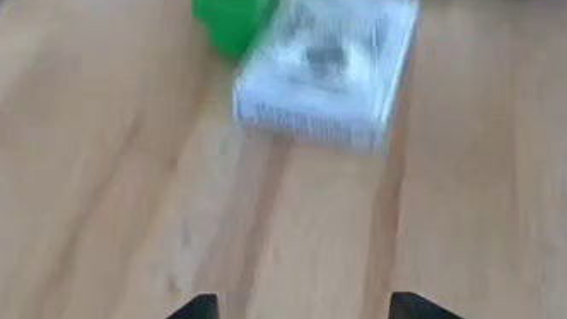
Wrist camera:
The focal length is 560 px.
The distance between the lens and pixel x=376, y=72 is 25 centimetres.
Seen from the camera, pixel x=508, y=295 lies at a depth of 20 centimetres.
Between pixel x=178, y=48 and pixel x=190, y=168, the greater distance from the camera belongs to pixel x=178, y=48.
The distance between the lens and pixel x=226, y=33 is 26 centimetres.
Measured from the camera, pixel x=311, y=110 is 23 centimetres away.
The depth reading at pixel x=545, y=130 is 26 centimetres.
